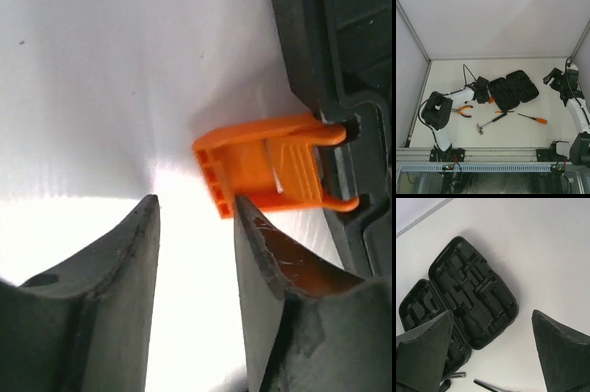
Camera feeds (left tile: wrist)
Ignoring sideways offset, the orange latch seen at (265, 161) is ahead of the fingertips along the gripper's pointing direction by 1.3 centimetres.
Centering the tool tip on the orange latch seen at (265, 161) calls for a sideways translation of 2.6 centimetres to the right.
